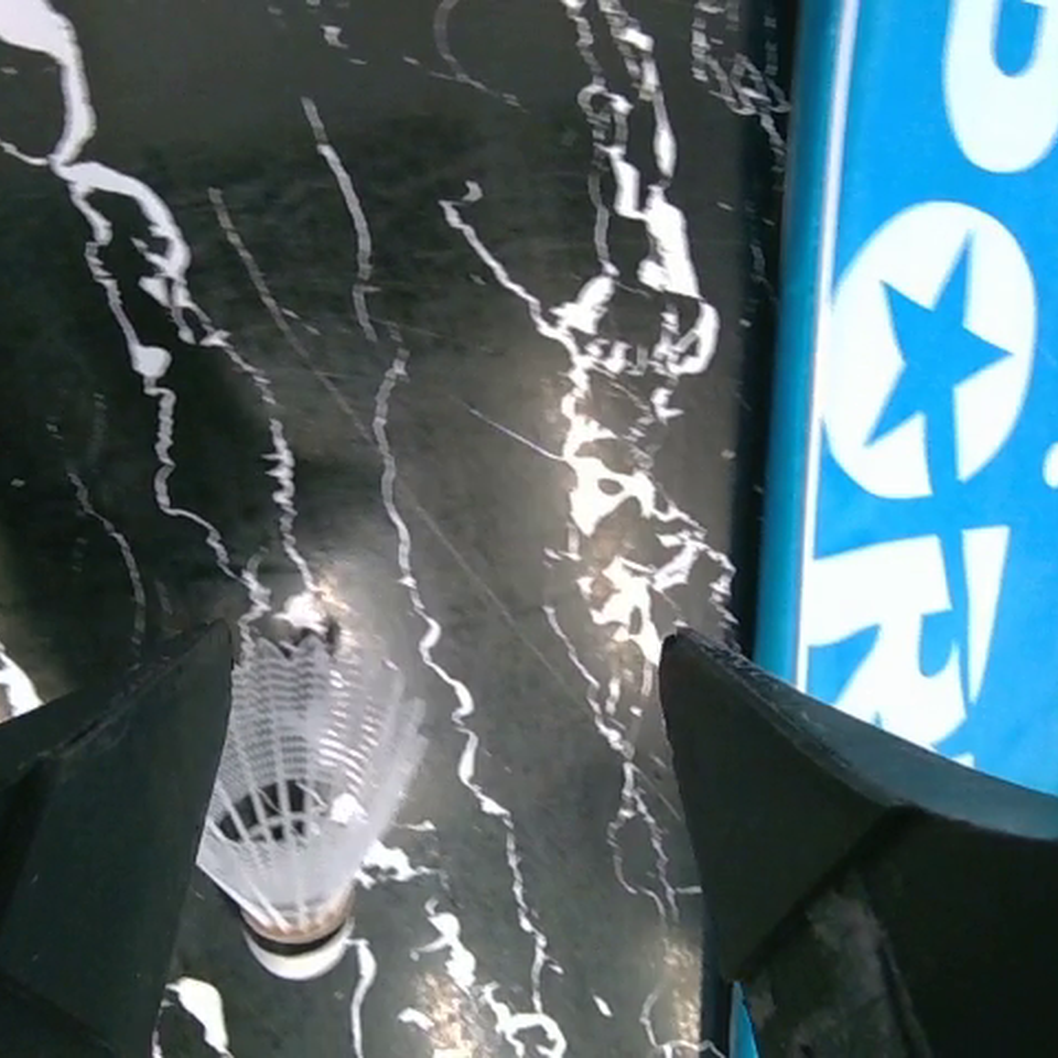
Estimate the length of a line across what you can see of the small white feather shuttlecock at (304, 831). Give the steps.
True size ≈ 8.0 cm
Edge pixels: (277, 974), (341, 648)
Apparent size = √((341 − 277)² + (974 − 648)²) = 332 px
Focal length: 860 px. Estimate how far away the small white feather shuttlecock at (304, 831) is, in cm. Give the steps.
Depth = focal length × true size / apparent size = 860 × 8.0 / 332 = 20.7 cm
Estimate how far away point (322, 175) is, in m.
0.195
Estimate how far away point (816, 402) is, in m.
0.248
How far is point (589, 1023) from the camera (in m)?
0.283
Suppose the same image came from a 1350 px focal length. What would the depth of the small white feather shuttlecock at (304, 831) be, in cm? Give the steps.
Depth = focal length × true size / apparent size = 1350 × 8.0 / 332 = 32.5 cm
